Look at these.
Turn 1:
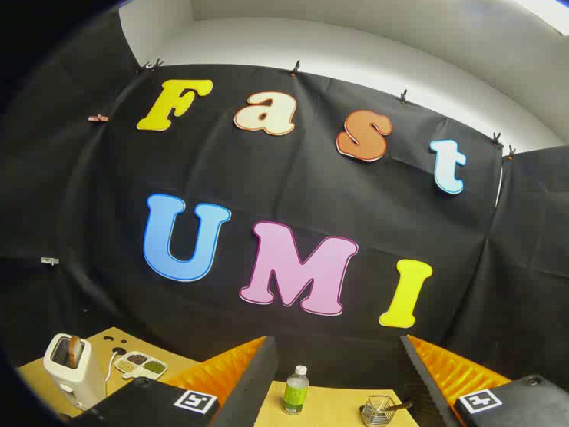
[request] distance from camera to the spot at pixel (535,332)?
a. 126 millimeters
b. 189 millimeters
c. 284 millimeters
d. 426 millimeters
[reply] d
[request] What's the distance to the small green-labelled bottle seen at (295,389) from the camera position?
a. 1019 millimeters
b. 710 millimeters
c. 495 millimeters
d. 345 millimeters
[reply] c
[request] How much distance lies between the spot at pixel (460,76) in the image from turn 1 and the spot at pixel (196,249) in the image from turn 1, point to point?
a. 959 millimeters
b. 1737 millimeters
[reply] b
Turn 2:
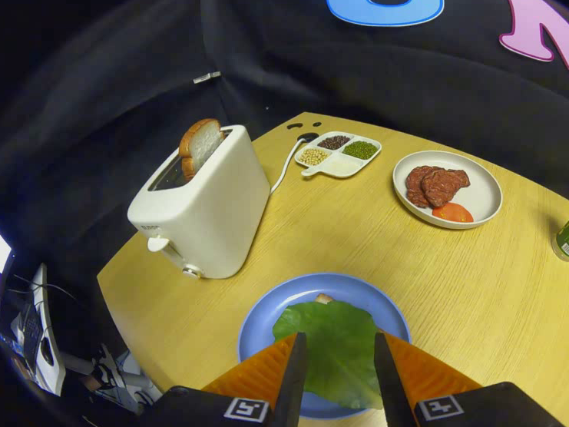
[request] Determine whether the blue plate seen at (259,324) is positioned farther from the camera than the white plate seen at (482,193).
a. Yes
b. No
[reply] b
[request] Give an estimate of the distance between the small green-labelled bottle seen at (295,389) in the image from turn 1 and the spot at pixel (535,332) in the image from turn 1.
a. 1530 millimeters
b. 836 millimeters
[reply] b
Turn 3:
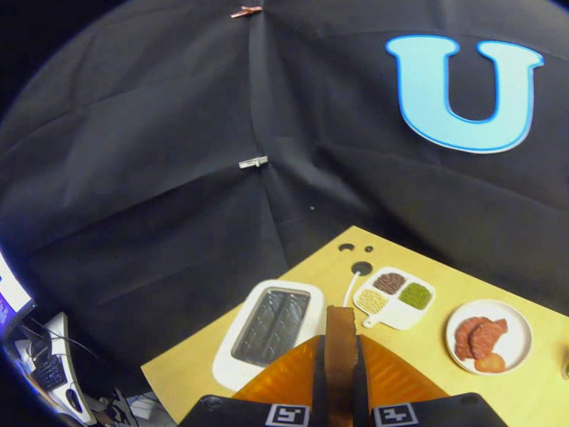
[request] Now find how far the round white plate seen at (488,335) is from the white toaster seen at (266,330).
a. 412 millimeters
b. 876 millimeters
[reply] a
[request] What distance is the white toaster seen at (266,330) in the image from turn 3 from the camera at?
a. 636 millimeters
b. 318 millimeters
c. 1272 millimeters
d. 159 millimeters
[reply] b
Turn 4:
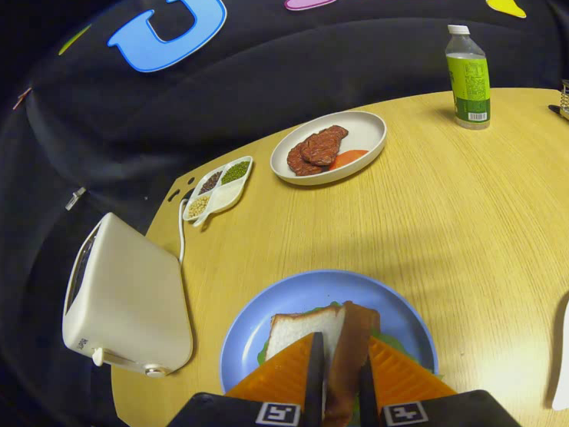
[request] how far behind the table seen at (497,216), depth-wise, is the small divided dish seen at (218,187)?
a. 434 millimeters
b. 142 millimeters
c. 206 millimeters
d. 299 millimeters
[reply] d
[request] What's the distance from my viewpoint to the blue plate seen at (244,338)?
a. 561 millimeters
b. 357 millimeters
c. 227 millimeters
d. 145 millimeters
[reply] c
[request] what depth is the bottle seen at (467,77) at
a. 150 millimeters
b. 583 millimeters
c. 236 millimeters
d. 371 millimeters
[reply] c
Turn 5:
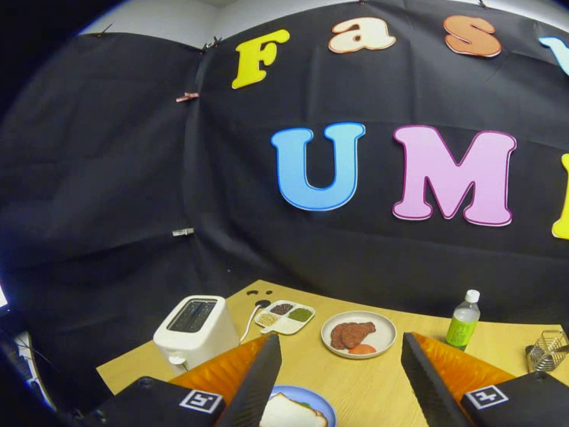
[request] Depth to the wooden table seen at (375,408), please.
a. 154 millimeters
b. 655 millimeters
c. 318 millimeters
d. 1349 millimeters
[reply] c
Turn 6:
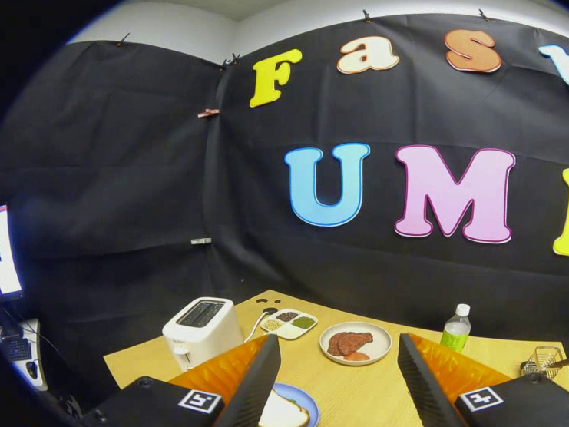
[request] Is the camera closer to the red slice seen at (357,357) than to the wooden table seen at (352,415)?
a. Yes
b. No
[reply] b
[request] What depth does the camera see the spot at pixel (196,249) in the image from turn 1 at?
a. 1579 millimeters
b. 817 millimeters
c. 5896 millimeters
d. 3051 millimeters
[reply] b
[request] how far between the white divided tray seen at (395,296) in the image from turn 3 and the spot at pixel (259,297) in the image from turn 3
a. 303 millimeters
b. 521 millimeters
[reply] a
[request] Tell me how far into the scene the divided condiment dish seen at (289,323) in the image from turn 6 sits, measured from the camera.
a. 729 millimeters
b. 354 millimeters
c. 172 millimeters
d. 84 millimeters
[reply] a
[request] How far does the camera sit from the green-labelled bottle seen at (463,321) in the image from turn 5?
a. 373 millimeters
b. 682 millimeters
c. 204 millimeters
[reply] a
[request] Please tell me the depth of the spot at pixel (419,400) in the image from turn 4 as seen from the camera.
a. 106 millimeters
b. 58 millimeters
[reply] b
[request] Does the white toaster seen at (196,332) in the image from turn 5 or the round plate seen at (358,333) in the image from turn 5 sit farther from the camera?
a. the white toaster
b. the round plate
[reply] b
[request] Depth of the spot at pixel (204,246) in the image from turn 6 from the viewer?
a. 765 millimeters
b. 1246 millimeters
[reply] b
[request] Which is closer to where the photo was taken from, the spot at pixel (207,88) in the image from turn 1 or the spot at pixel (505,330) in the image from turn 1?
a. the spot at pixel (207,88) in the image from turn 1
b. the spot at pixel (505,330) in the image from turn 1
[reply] b
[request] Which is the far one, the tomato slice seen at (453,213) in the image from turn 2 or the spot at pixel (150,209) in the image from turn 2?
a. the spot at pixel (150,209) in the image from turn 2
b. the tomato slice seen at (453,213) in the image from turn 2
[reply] b
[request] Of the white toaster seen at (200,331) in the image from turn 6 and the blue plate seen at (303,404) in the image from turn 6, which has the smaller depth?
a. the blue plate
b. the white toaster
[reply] a
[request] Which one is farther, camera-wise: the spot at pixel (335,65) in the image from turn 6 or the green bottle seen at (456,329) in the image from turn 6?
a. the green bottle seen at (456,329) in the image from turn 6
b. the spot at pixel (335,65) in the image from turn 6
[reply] b
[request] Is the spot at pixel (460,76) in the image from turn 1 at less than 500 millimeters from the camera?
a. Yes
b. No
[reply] b
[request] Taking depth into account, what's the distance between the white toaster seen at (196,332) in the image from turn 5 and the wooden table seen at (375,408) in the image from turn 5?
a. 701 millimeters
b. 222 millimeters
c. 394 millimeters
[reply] c
